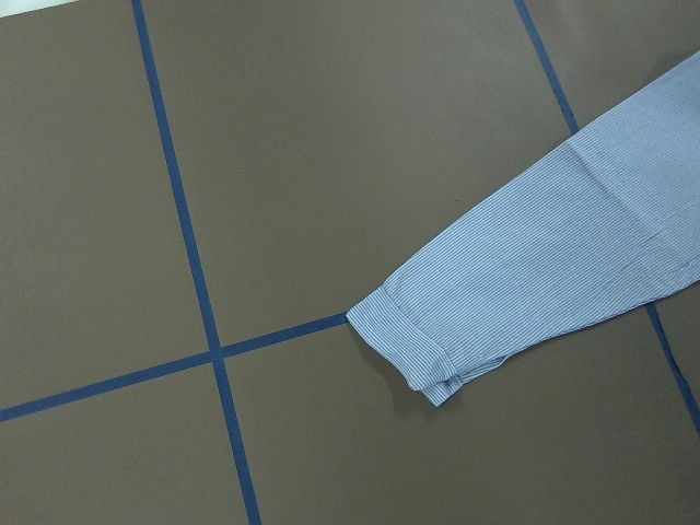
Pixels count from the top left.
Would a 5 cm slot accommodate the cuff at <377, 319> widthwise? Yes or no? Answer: yes
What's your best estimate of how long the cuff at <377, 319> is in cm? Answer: It's about 11.3 cm long.
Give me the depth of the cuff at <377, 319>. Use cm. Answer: Maybe 46.4 cm.
